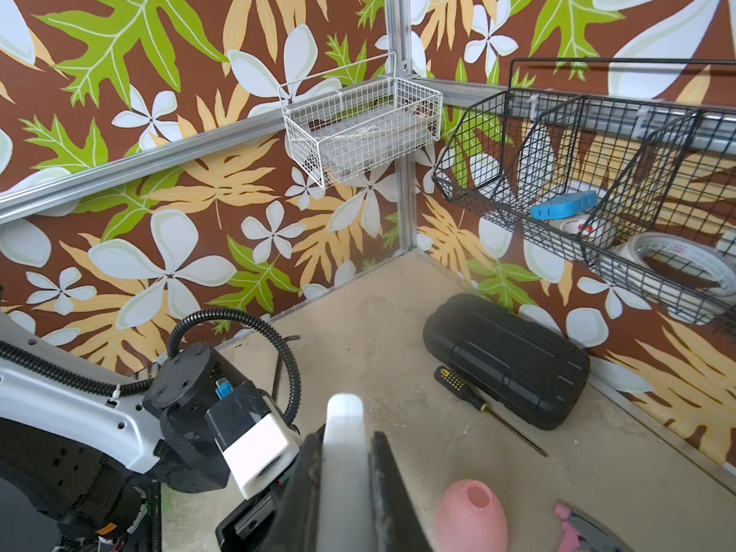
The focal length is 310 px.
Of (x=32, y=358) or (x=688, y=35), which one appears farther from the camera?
(x=688, y=35)

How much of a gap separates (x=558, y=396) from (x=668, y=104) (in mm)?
356

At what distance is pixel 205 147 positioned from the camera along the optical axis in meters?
0.53

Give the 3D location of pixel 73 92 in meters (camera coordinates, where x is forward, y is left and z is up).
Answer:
(0.419, 0.437, 0.253)

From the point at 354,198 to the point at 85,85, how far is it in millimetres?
535

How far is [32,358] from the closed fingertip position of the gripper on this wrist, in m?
0.29

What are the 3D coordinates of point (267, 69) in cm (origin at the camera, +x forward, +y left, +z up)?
(54.9, 18.4, 35.1)

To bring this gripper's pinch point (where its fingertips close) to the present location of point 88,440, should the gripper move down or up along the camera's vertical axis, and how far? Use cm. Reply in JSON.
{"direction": "down", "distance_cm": 8.4}

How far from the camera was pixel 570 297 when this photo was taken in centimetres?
57.6

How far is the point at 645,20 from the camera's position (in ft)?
1.16

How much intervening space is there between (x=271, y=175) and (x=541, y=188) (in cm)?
50.1

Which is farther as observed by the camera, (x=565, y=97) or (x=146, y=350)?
(x=146, y=350)

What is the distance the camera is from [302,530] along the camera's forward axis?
0.06 m

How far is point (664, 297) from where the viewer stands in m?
0.30

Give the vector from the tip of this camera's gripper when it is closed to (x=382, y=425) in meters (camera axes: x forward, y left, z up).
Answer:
(0.446, -0.030, -0.190)

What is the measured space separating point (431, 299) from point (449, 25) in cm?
49.7

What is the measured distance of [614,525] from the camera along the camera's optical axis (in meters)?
0.42

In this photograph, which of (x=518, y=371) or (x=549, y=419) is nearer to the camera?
(x=549, y=419)

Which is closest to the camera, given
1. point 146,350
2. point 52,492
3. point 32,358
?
point 32,358

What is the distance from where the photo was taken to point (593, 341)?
573 millimetres

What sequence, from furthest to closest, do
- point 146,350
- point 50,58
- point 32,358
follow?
point 146,350
point 50,58
point 32,358

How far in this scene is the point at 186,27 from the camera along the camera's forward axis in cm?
46.1

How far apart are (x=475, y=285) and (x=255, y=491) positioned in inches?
27.44

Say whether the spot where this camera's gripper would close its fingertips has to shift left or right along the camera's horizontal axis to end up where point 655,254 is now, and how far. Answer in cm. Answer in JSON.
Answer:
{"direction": "right", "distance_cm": 31.6}

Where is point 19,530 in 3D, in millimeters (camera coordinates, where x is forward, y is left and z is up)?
(465, 580, -394)

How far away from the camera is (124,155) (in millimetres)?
485

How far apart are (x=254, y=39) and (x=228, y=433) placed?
0.59m
